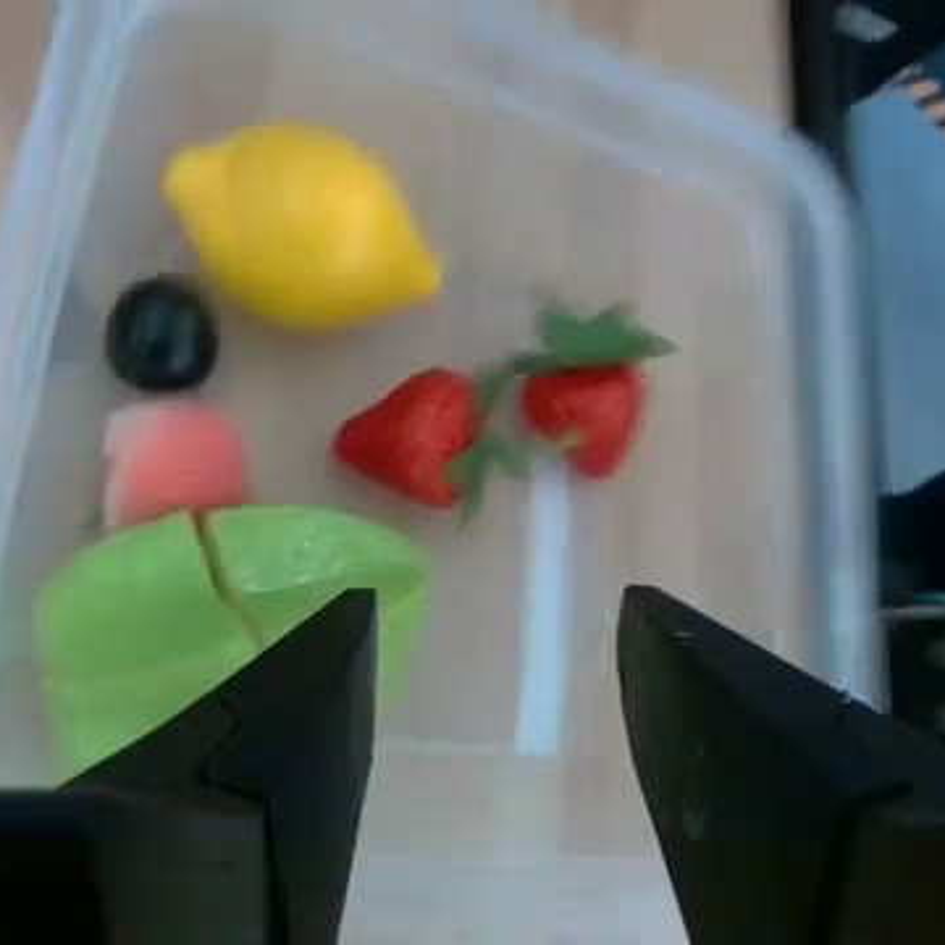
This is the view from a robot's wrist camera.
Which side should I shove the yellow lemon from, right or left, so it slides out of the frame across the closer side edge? right
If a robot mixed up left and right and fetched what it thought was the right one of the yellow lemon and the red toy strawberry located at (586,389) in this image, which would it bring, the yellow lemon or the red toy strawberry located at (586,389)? the yellow lemon
